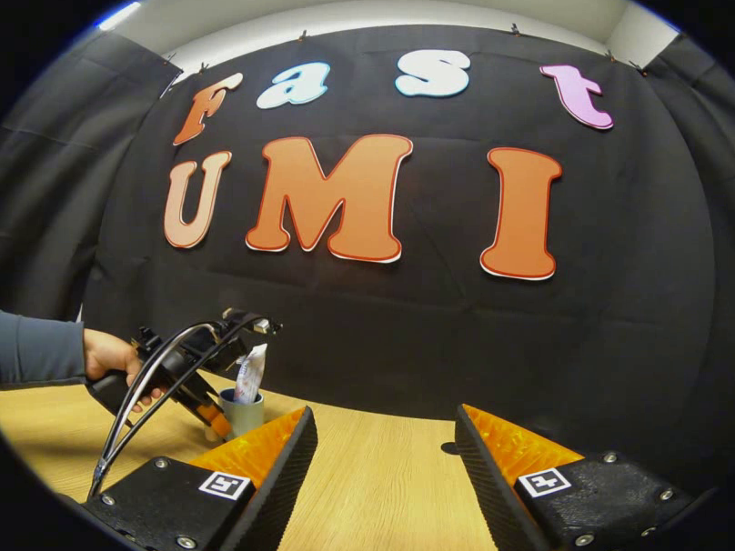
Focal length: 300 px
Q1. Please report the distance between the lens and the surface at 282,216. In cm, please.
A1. 59.1 cm

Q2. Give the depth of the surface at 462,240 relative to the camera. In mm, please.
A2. 502 mm

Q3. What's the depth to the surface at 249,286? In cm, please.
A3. 62.8 cm

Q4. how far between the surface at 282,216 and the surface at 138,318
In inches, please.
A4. 27.2 in

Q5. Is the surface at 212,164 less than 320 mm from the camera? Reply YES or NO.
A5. NO

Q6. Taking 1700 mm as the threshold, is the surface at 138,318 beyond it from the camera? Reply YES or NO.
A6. NO

